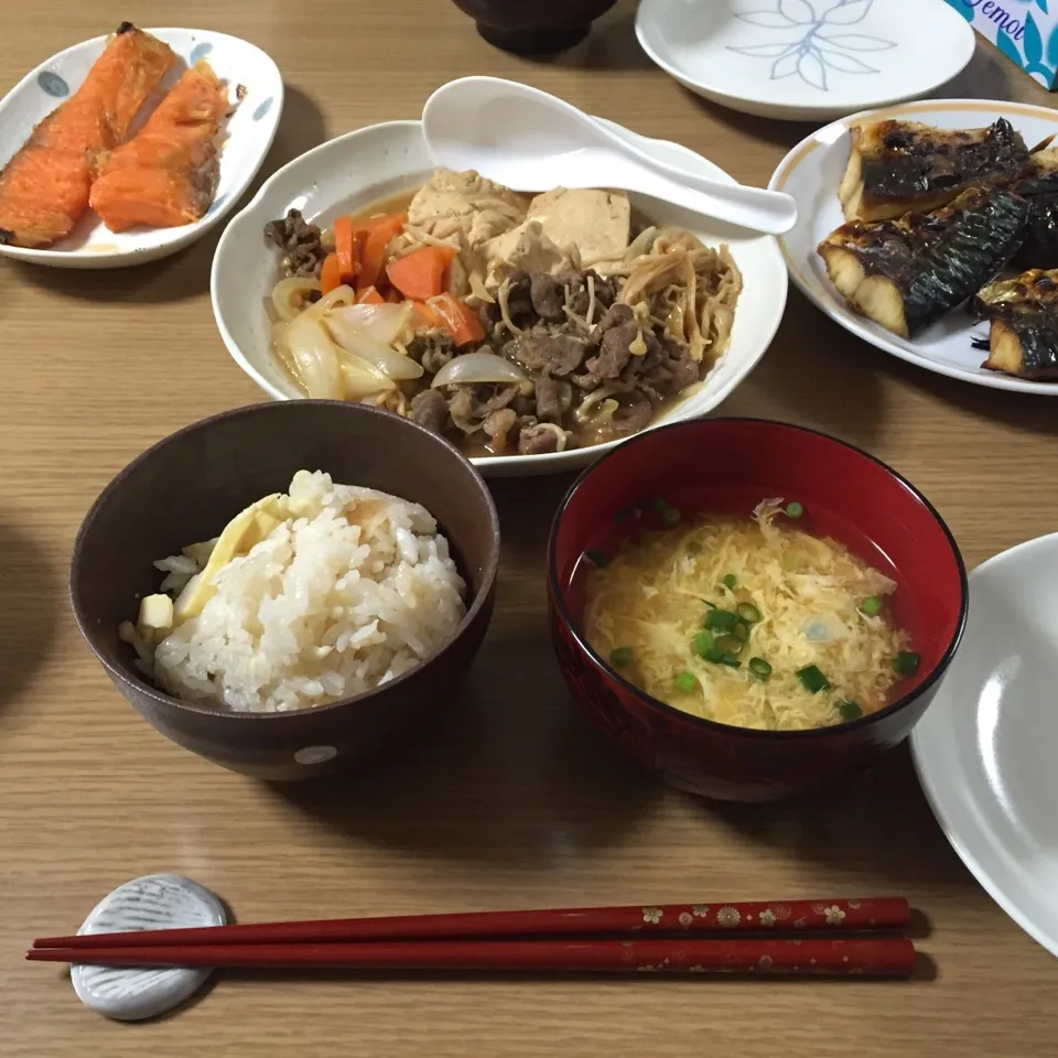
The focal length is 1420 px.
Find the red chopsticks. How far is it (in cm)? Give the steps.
Pixel: (536, 953)
Opposite edges: (27, 953), (913, 953)
Size in the image = 913 - 27 = 886 px
Actual size ≈ 22.3 cm
Depth = focal length · actual size / size in the image = 1420 · 22.3 / 886 = 35.7 cm
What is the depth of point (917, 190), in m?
0.538
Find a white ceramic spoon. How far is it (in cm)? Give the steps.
Pixel: (574, 153)
Opposite edges: (422, 110), (796, 219)
Size in the image = √((796 - 422)² + (219 - 110)²) = 390 px
Actual size ≈ 15.1 cm
Depth = focal length · actual size / size in the image = 1420 · 15.1 / 390 = 55.0 cm
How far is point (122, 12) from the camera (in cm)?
70.3
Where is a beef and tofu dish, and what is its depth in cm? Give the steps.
Pixel: (500, 312)
Opposite edges: (272, 299), (732, 322)
Size in the image = √((732 - 272)² + (322 - 299)²) = 461 px
Actual size ≈ 16.0 cm
Depth = focal length · actual size / size in the image = 1420 · 16.0 / 461 = 49.3 cm
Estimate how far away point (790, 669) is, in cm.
38.5
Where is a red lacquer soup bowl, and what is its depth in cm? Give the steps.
Pixel: (736, 488)
Opposite edges: (548, 558), (961, 627)
Size in the image = √((961 - 548)² + (627 - 558)²) = 419 px
Actual size ≈ 11.5 cm
Depth = focal length · actual size / size in the image = 1420 · 11.5 / 419 = 39.0 cm
